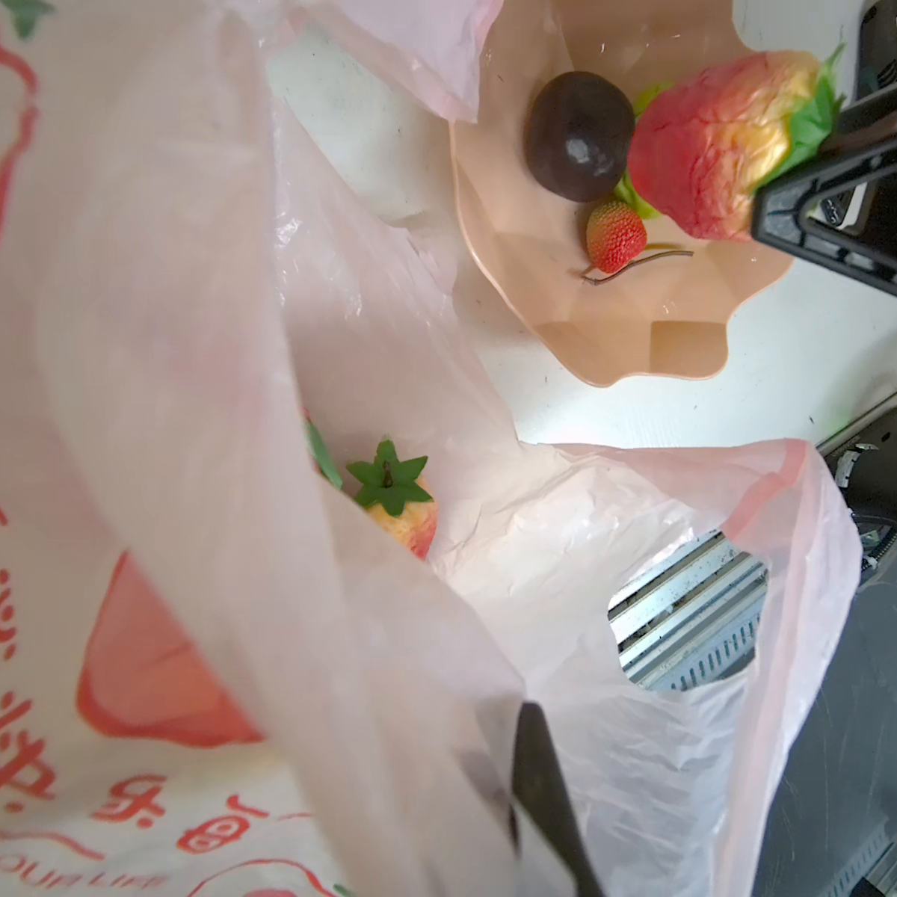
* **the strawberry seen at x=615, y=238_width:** 3.9cm.
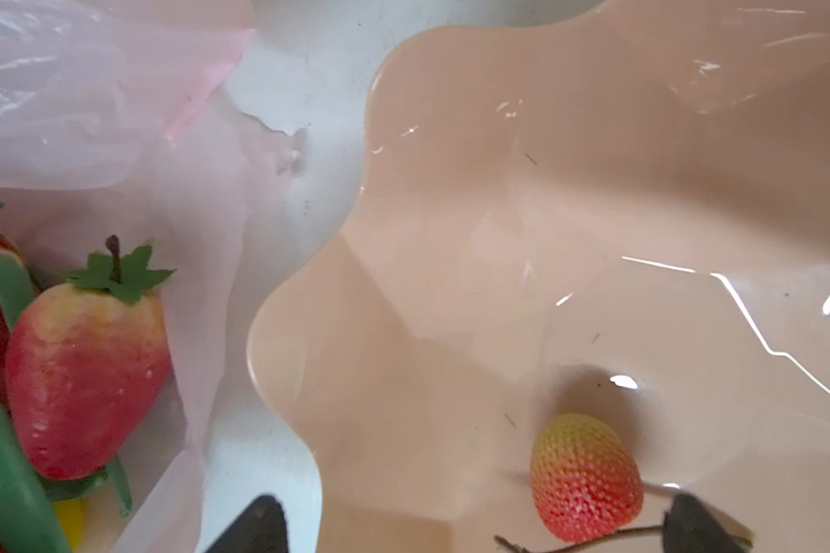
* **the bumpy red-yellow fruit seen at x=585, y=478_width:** 3.7cm.
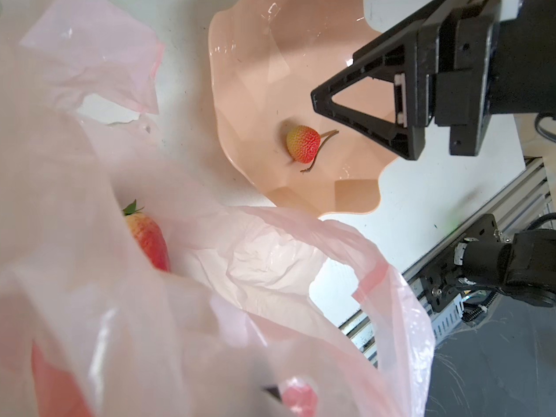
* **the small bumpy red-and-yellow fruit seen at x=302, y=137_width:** 3.9cm.
